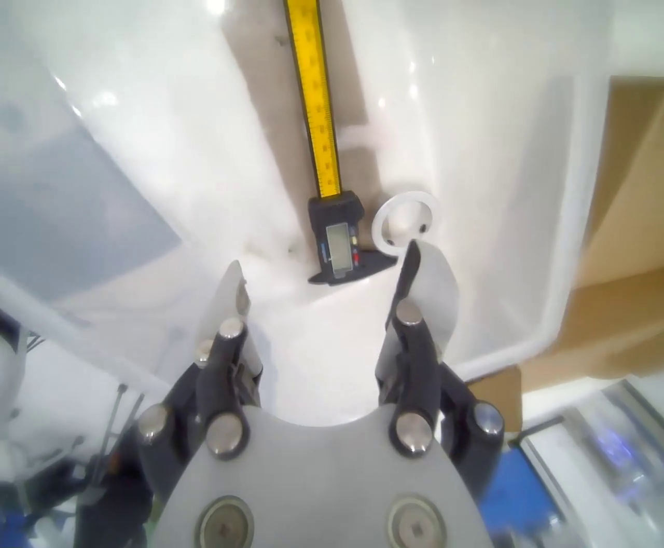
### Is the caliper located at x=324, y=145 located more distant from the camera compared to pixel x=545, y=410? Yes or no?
no

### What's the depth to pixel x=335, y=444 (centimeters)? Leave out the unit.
6

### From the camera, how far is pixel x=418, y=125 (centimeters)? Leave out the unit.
15

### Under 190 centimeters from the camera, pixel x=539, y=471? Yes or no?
no

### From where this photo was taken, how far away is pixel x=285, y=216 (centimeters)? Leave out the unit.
17

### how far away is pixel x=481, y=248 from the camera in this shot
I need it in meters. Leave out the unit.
0.21

